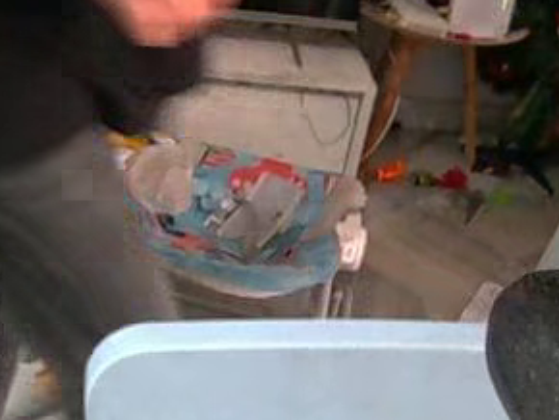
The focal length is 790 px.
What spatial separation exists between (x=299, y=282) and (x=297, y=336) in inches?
23.07

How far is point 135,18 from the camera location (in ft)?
1.386

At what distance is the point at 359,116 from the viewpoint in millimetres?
1795

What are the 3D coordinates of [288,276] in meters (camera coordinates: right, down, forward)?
(0.010, 0.085, 1.017)

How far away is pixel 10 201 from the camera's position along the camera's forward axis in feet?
1.628

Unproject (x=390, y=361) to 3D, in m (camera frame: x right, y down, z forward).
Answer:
(0.060, 0.083, 0.439)

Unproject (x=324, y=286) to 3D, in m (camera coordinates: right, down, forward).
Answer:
(0.063, 0.108, 1.131)

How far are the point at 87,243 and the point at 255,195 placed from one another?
3.077ft

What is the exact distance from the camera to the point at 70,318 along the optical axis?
570 millimetres

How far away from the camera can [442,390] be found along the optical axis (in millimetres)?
451

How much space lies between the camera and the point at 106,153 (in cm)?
54.7

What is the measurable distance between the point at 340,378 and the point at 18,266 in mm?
240

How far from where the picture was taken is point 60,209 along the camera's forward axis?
519 mm

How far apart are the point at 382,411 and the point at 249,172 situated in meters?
1.090

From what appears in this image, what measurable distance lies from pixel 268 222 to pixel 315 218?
84mm

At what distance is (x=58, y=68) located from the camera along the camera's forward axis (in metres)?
0.476

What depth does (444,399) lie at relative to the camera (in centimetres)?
45.4
